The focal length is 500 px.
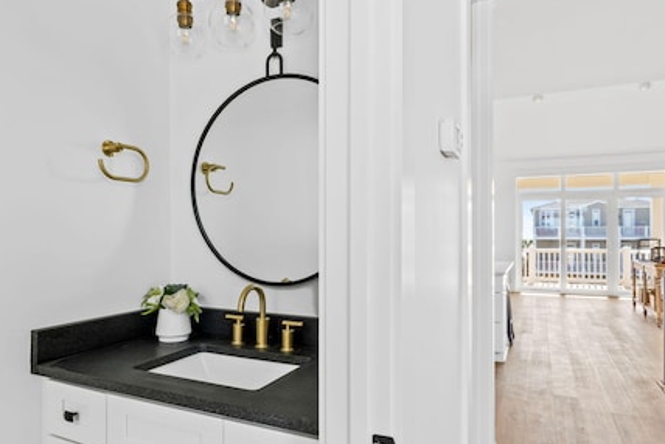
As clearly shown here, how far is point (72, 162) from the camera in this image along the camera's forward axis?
5.15ft

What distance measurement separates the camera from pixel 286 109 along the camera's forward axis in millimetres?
1746

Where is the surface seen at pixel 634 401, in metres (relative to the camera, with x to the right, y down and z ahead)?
(2.10, 1.25, 3.44)

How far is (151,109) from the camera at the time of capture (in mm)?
1855

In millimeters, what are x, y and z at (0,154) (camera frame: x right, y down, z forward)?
(-922, -187, 1376)

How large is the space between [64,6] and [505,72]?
12.3 ft

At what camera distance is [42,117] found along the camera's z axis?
4.87 feet

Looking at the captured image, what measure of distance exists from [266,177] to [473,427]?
55.1 inches

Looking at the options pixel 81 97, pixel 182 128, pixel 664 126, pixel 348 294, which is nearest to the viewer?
pixel 348 294

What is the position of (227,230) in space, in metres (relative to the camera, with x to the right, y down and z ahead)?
(-0.39, 0.03, 1.82)

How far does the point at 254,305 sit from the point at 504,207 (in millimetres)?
7974

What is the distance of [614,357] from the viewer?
4.58 metres

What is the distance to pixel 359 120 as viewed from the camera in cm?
81

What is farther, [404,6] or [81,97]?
[81,97]

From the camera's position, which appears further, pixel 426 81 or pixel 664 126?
pixel 664 126

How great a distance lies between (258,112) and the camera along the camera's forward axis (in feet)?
5.85

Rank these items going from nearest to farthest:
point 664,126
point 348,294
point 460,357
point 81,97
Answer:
point 348,294 < point 460,357 < point 81,97 < point 664,126

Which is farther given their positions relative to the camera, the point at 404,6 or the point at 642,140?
the point at 642,140

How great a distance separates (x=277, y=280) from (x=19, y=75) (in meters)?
0.99

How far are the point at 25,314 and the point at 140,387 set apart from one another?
1.59 ft

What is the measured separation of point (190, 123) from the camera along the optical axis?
191 cm

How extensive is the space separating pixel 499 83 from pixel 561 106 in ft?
9.75

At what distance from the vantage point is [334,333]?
0.82 m
